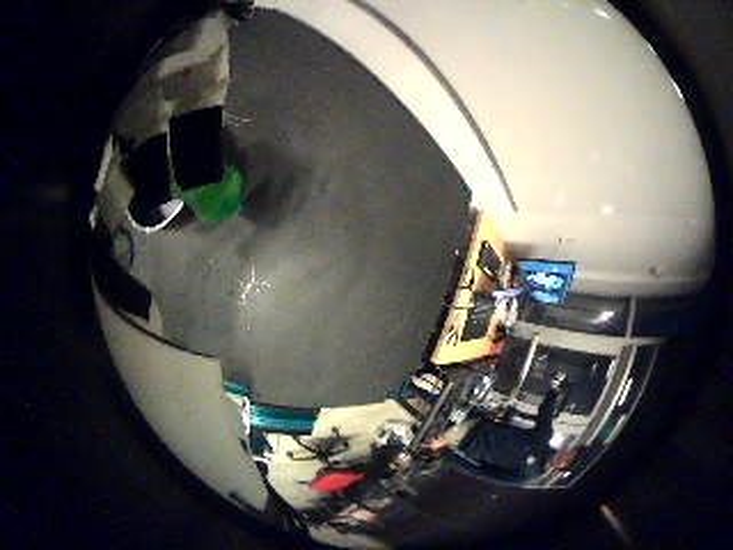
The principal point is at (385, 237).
Query: Is it the spot at (548, 186) or the spot at (280, 344) that's farther from the camera?
Result: I'd go with the spot at (548, 186).
Query: Is it more than 40 cm from the camera to the spot at (434, 292)?
Result: Yes
Query: In this picture, how far from the camera is the spot at (495, 266)? Use centimeters. Roughly is fine.
Result: The camera is 89 cm from the spot at (495, 266).
Query: Give the range difference of the spot at (468, 127) relative to the spot at (285, 340). Use centimeters. Roughly is fine.
Result: Looks like 24 cm.
Query: How far from the camera would you say the spot at (285, 250) is? Use centimeters. Roughly is fine.
Result: 28 cm or so.
